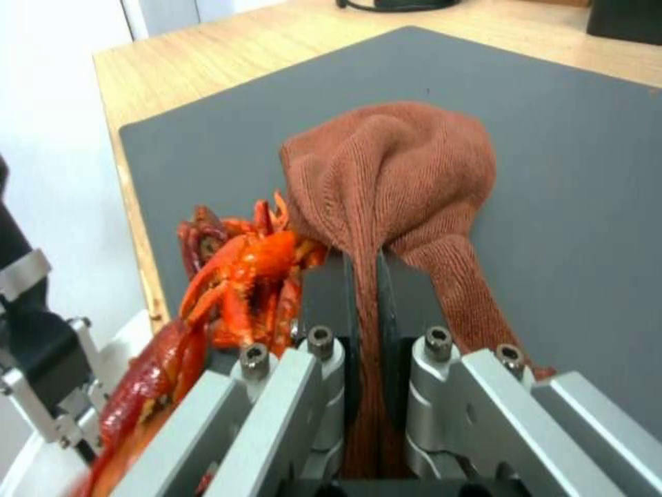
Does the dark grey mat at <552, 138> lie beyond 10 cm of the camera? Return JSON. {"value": true}
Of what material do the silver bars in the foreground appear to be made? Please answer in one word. Metal
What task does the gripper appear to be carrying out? Grasping a cloth
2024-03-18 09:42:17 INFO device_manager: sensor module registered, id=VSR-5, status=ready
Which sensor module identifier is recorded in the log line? The recorded sensor module identifier is VSR-5.
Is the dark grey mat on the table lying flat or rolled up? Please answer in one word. Flat
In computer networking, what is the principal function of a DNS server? Translating domain names into IP addresses
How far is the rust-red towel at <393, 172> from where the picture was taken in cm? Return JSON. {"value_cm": 14.4}
